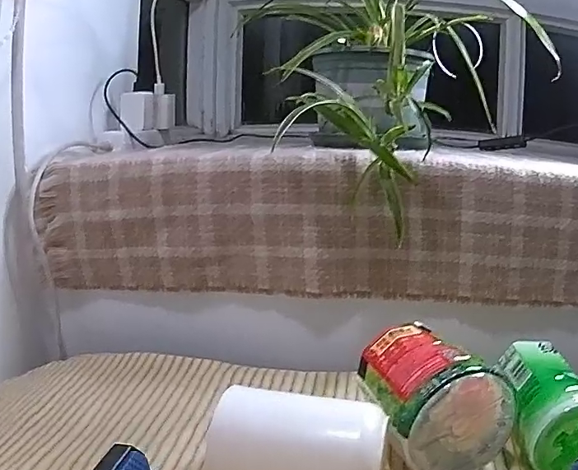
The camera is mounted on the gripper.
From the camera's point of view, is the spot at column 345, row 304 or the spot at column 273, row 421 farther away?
The spot at column 345, row 304
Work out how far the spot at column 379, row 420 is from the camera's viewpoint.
10.3 inches
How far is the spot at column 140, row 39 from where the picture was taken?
30.0 inches
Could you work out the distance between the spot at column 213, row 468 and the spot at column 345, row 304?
9.7 inches
